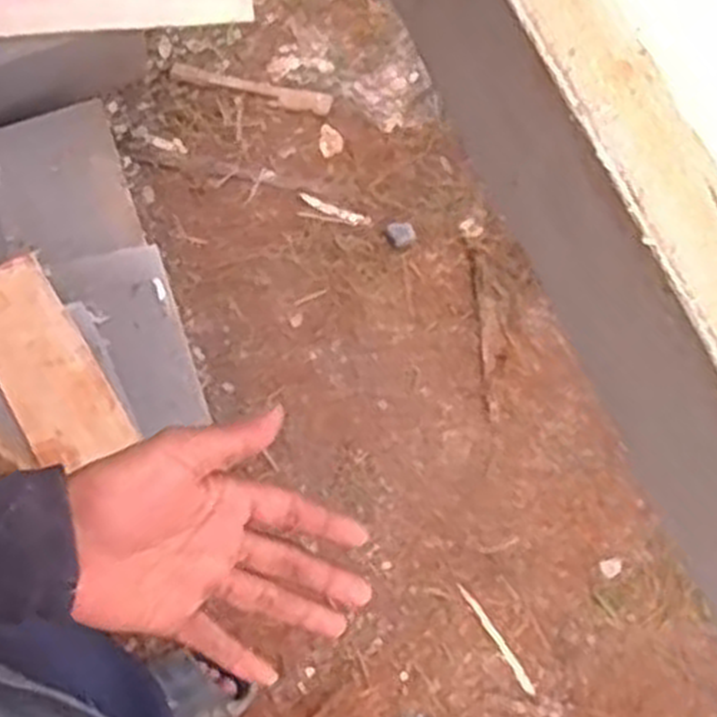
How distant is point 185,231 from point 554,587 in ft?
2.410

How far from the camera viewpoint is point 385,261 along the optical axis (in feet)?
4.861

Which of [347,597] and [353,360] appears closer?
[347,597]

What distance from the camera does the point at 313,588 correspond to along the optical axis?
0.514 metres

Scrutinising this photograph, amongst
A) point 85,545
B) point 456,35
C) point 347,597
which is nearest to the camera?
point 85,545

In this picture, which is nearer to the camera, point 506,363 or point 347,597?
point 347,597

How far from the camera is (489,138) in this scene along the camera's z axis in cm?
78.6

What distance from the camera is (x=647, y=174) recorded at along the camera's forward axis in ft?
1.955

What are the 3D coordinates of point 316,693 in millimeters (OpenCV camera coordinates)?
(-58, 437, 1307)

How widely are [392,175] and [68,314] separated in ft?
2.183

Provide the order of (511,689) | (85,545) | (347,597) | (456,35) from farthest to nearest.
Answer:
(511,689) → (456,35) → (347,597) → (85,545)

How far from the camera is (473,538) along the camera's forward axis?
139.6 centimetres

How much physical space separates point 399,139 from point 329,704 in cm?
83.7

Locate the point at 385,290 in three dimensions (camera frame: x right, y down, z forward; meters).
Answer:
(0.037, -0.102, 1.466)

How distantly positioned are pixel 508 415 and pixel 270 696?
50.3 cm

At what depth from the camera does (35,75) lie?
54.02 inches

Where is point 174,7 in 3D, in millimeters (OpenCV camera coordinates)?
(-263, -499, 1359)

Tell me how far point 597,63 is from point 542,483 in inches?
34.99

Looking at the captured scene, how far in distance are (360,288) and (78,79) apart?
52.9cm

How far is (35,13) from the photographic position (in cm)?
129.7

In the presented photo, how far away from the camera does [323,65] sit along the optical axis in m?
1.556

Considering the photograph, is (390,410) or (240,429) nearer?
(240,429)

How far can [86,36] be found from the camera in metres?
1.345
